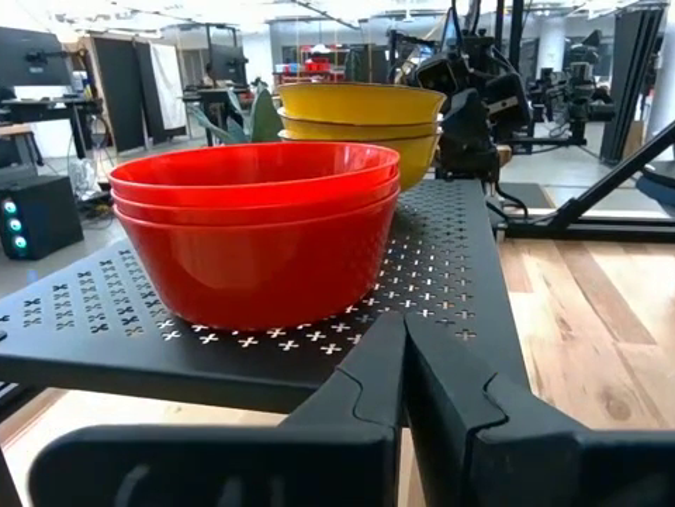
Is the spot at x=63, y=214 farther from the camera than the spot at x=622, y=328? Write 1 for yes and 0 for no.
1
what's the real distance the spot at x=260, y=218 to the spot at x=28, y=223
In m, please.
3.461
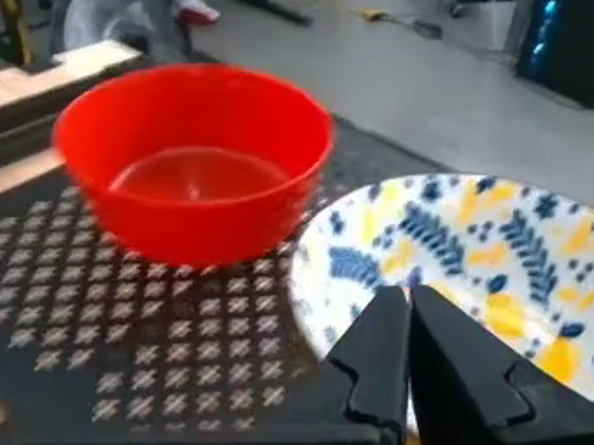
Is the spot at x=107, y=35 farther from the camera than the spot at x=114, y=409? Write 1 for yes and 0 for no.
1
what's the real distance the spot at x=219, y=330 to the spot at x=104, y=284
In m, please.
0.055
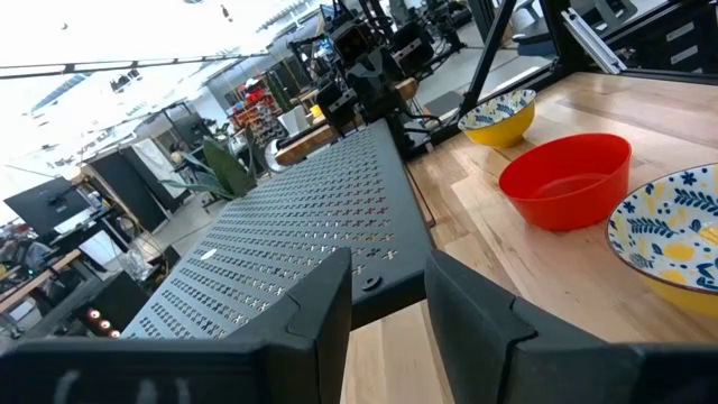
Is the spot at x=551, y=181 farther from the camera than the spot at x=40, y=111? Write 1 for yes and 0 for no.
0
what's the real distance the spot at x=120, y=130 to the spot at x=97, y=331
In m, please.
2.412
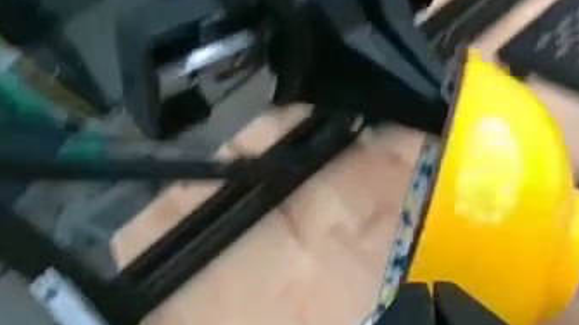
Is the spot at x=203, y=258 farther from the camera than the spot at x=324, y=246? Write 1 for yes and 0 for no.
1
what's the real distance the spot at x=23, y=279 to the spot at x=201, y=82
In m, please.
0.404
